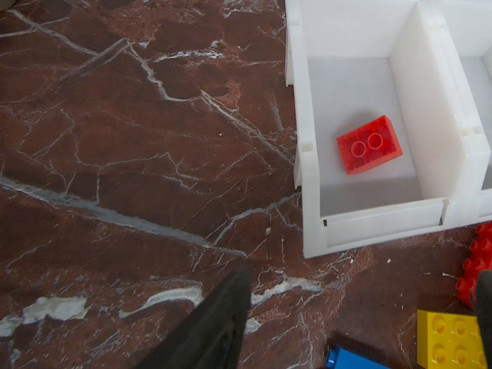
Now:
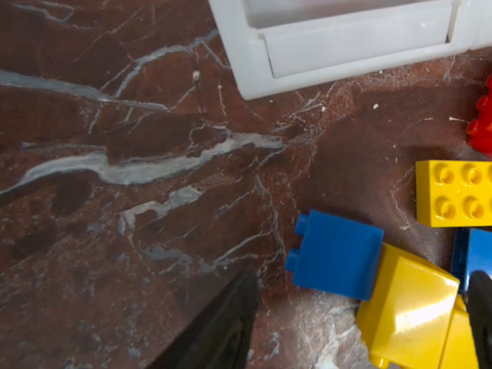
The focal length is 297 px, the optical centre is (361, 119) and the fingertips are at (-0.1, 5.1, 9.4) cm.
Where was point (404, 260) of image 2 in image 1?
out of view
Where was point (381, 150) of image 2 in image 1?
[391, 298]
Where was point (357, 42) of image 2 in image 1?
[381, 225]
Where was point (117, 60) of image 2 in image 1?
[219, 217]
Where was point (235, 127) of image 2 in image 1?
[289, 272]
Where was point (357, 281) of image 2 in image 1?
out of view
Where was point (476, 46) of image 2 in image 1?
[460, 226]
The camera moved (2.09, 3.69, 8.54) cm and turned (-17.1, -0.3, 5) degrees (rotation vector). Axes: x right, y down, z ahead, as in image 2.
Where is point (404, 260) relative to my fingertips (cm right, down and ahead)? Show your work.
Same point in image 1: out of view, so can't triangulate
Depth by eye ~ 13.4 cm
Right of the camera ~ 1.9 cm
Down from the camera ~ 6.0 cm
Offset = (right, down, depth) - fingertips = (1.9, 6.0, 13.4) - (-0.1, 5.1, 9.4) = (2.0, 0.9, 4.0) cm
Is that point where the fingertips would close? no
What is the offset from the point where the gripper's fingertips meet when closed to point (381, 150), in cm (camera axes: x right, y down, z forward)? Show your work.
Same point in image 1: (391, 298)
Lens distortion: small, but non-square pixels can throw off triangulation
Depth by eye ~ 17.2 cm
Right of the camera = (x - centre x) * depth / focal length = (381 - 361) * 17.2 / 297 = 1.2 cm
Down from the camera = (y - centre y) * depth / focal length = (150 - 119) * 17.2 / 297 = 1.8 cm
Offset = (right, down, depth) - fingertips = (1.2, 1.8, 17.2) - (-0.1, 5.1, 9.4) = (1.3, -3.3, 7.8) cm
Is that point where the fingertips would close? no
